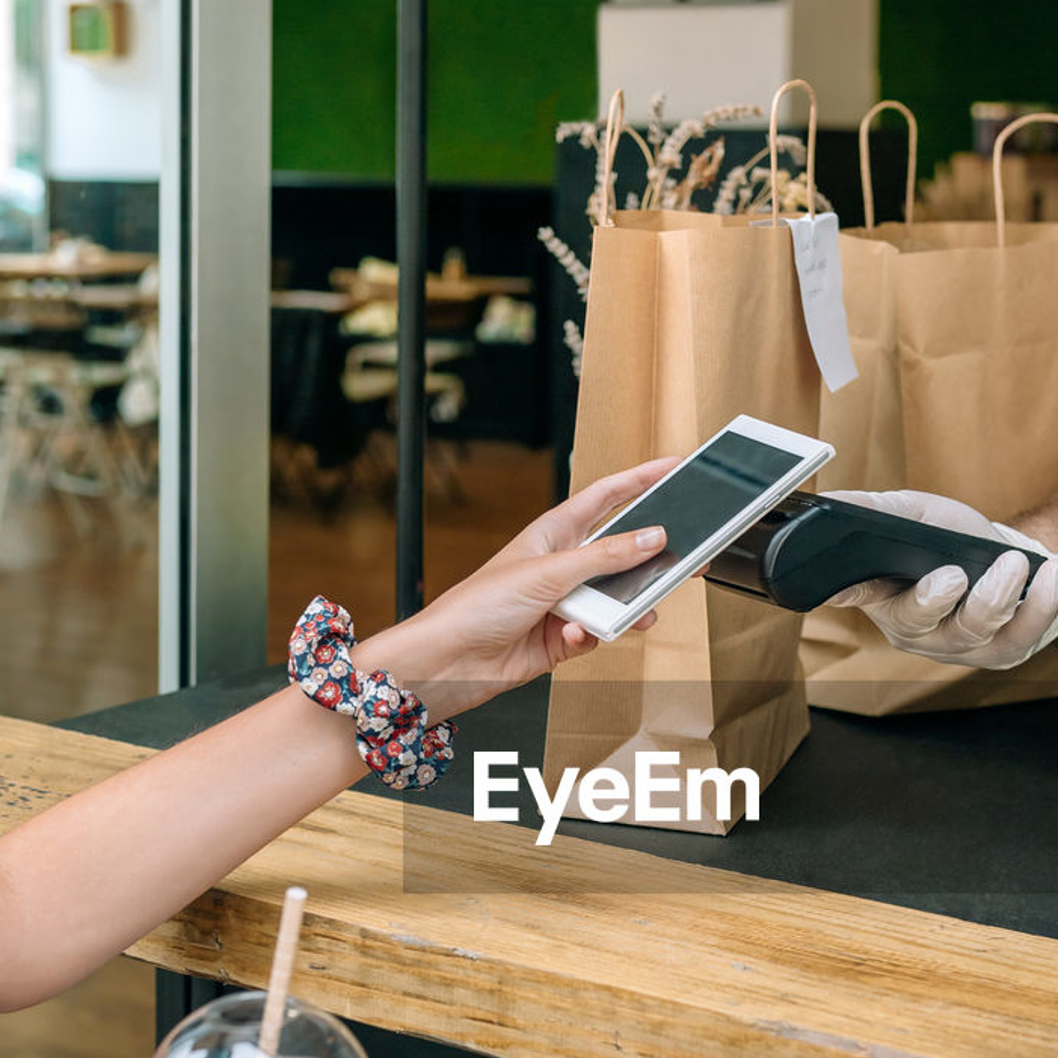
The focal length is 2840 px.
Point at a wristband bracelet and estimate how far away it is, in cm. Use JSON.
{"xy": [367, 701], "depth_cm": 128.5}
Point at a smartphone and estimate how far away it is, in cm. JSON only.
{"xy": [696, 516], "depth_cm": 128.0}
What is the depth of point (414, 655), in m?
1.31
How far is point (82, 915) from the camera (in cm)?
125.8
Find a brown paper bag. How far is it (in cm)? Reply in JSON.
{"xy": [655, 402], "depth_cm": 144.2}
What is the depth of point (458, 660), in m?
1.33
